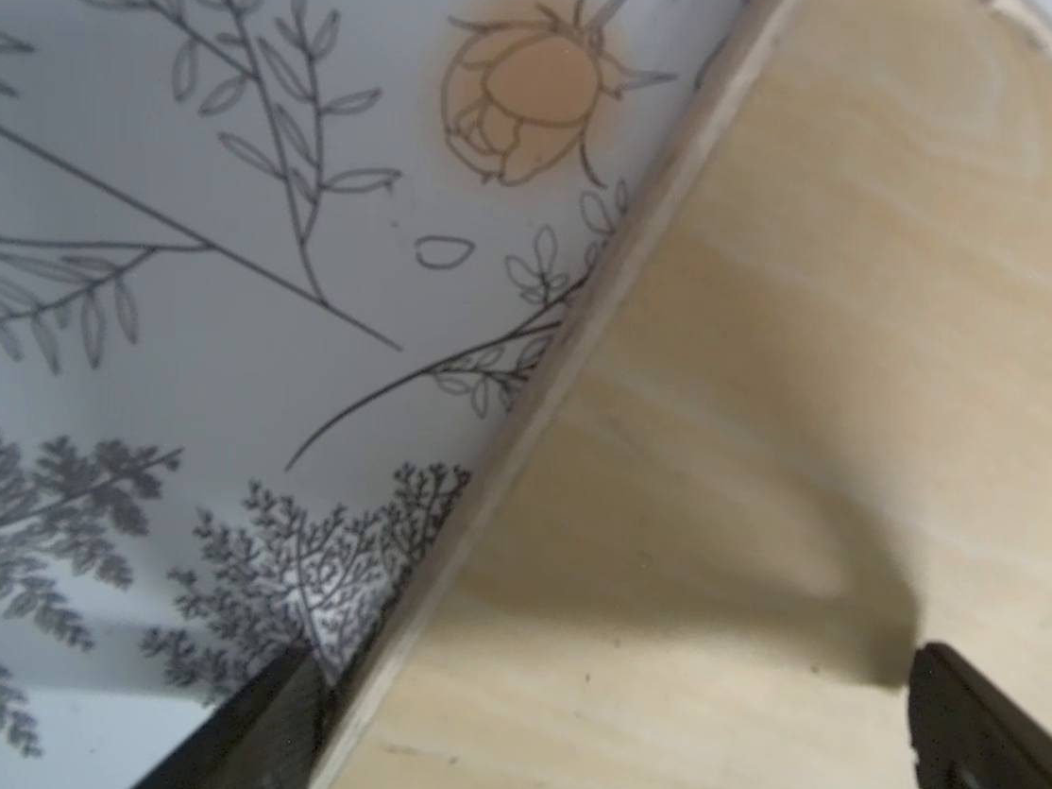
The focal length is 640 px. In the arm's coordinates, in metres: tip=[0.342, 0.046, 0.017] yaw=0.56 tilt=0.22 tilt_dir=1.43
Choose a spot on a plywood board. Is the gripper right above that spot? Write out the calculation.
Plywood board: at (948, 384)
Where the gripper would land: (605, 653)
Error right in the picture ≈ 0.051 m
Error up in the picture ≈ 0.039 m
Picture right, in the arm's axes = (cos(yaw), sin(yaw)) = (cos(0.56), sin(0.56)) = (0.847, 0.531)
Picture up, in the arm's axes = (-sin(yaw), cos(yaw)) = (-0.531, 0.847)
Move = error right × picture right + error up × picture up = 0.051 × (0.847, 0.531) + 0.039 × (-0.531, 0.847) = (0.022, 0.060) m
Goal = tip + move = (0.342, 0.046) + (0.022, 0.060) = (0.364, 0.106) m
Distance to move = √(0.022² + 0.060²) = 0.064 m
Lined up (within 0.02 m)? 0.064 ≥ 0.02, so no
